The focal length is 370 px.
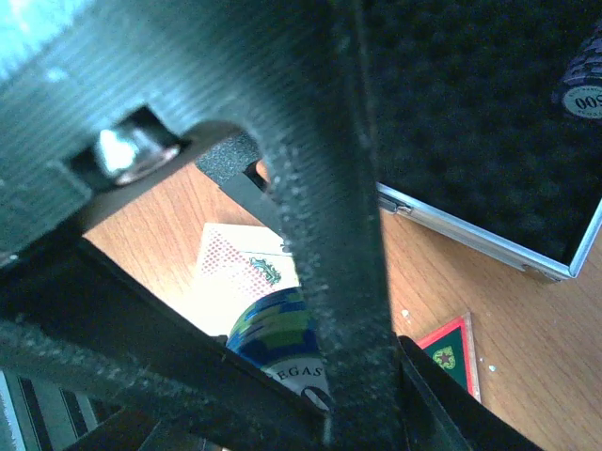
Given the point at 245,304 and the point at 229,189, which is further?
the point at 245,304

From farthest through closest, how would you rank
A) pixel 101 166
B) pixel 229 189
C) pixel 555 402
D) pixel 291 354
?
1. pixel 555 402
2. pixel 229 189
3. pixel 291 354
4. pixel 101 166

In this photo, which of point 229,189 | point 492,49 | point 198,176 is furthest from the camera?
point 198,176

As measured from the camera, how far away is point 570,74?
0.664 feet

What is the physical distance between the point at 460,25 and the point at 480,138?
0.09 m

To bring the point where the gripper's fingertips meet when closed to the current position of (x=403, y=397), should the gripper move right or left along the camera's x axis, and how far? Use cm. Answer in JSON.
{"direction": "right", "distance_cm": 1.7}

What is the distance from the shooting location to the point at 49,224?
1.67 inches

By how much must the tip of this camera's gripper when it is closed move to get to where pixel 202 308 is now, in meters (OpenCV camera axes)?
(-0.065, 0.021, 0.144)

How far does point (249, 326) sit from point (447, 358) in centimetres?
17.4

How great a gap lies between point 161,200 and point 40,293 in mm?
256

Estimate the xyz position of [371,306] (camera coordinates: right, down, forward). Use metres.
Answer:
(0.009, 0.010, 0.046)

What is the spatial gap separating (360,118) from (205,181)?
0.864 ft

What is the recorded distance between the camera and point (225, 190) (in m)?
0.14

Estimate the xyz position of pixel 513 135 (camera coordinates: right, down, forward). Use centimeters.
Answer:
(12.9, -5.5, 22.3)

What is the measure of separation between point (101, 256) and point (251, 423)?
3.4 cm

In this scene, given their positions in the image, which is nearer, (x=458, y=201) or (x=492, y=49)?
(x=458, y=201)

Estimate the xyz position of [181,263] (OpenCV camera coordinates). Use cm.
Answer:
(-8.8, 2.8, 27.1)

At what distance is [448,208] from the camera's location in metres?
0.22

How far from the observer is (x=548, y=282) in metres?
0.21

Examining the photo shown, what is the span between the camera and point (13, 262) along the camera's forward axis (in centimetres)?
4.6

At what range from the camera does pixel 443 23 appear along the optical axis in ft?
0.83

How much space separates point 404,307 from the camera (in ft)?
0.75

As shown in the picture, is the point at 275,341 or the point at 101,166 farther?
the point at 275,341

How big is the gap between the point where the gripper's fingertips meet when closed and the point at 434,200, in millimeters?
159

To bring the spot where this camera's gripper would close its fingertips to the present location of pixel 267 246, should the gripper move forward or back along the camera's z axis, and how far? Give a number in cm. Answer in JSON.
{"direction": "forward", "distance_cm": 14.2}

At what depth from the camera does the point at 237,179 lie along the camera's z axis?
13.9 cm
